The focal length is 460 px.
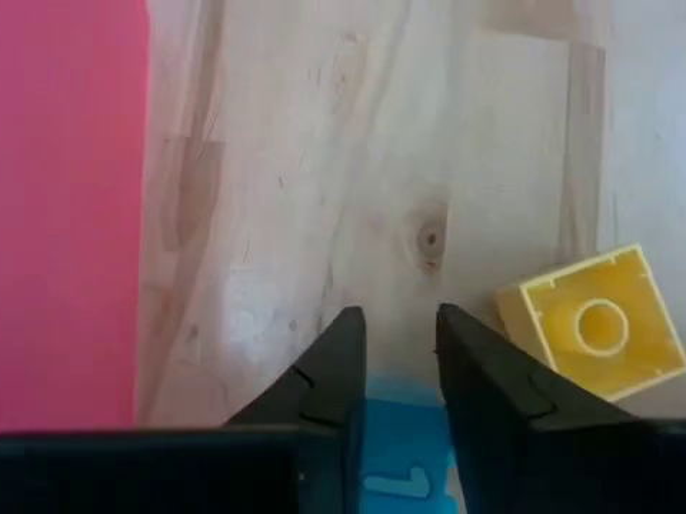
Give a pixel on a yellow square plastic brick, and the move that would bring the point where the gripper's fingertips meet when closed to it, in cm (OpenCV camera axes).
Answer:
(600, 327), offset (4.5, -0.1, -0.2)

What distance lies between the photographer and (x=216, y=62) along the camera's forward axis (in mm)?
137

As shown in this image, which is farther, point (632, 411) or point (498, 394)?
point (632, 411)

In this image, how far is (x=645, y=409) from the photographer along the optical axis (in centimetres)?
12.6

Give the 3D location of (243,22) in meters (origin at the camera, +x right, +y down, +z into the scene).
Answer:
(-0.029, -0.070, 0.138)

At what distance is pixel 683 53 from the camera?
0.14 meters

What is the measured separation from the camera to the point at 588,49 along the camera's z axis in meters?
0.14

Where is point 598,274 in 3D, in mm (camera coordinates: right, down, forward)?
(61, 4, 108)

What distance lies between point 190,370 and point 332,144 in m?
0.07

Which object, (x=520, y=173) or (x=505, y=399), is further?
(x=520, y=173)

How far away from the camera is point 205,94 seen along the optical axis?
13.5 cm

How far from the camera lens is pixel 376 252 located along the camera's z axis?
5.14 inches

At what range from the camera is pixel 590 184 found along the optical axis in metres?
0.13

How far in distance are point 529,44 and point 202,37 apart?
98 mm

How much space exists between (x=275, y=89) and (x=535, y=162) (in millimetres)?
79

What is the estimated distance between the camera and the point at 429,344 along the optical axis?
12.8 cm

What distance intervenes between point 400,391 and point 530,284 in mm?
46

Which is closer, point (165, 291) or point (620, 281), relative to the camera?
point (620, 281)
